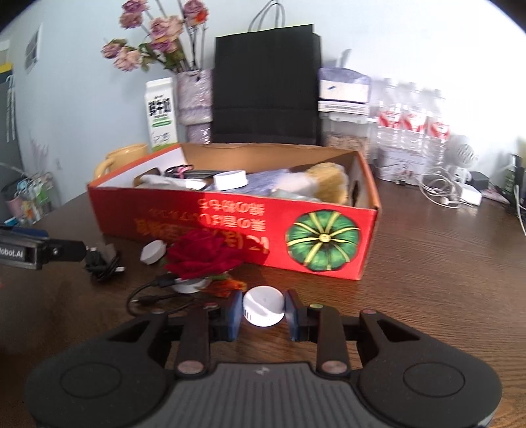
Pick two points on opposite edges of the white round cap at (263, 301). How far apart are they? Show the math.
Actual size ≈ 2.5 cm
Edges: (263, 285), (263, 327)
Size in the image = 327 - 285 = 42 px
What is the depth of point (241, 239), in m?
0.215
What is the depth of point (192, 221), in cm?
22.0
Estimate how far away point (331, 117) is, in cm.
43.4
